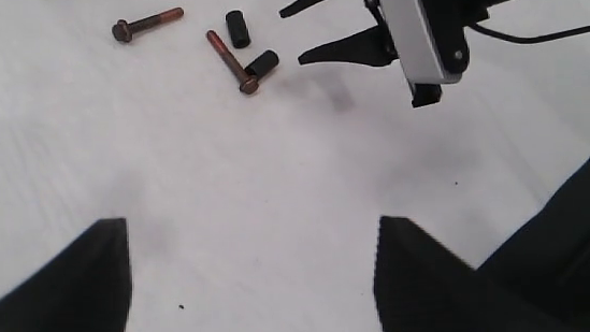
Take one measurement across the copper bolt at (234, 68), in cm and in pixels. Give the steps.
Actual size ≈ 7.2 cm
Endpoints: (207, 38), (255, 92)
Size in pixels = √((255 - 207)² + (92 - 38)²) = 72 px
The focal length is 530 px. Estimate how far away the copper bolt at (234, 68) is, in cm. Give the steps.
Distance = focal length × actual size / size in pixels = 530 × 7.2 / 72 = 53.0 cm
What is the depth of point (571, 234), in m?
0.550
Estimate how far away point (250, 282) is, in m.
0.413
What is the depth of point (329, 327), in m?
0.417
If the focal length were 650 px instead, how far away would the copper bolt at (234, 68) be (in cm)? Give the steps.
Distance = focal length × actual size / size in pixels = 650 × 7.2 / 72 = 65.0 cm
